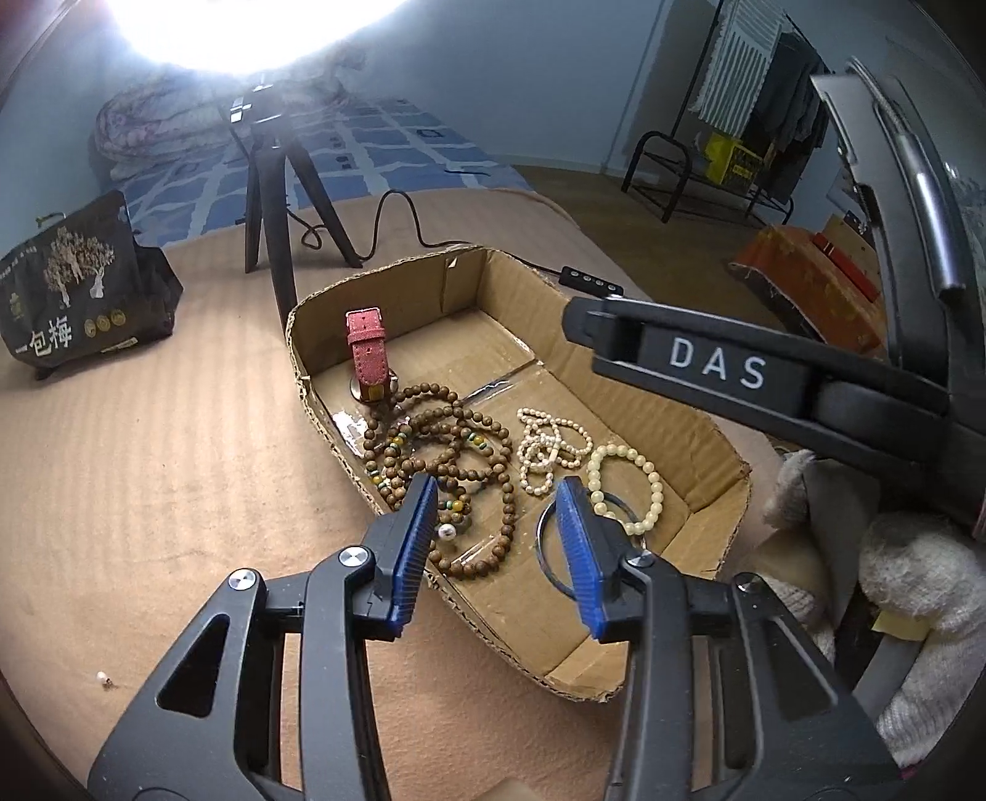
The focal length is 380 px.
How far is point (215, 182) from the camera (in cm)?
47.2
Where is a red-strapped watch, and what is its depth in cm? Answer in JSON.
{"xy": [364, 326], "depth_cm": 20.3}
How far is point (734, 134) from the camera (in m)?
1.362
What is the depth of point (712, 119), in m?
1.250
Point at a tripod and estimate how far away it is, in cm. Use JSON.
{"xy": [275, 143], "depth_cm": 19.7}
